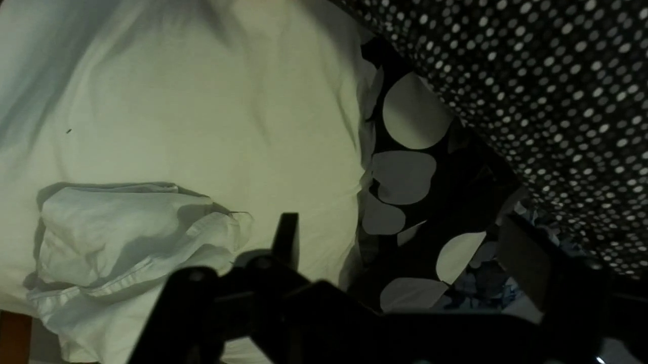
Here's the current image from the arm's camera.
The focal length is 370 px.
[request] Camera-to-speckled pillow located at (557,101) range?
[reply] 21.1 cm
[request] Determine the distance from point (577,92) to point (438,109).
[reply] 22.0 cm
[request] Depth reading at point (18,127)?
[reply] 30.9 cm
[request] How far is point (147,165) from the speckled pillow located at (557,101)?
[reply] 33.7 cm
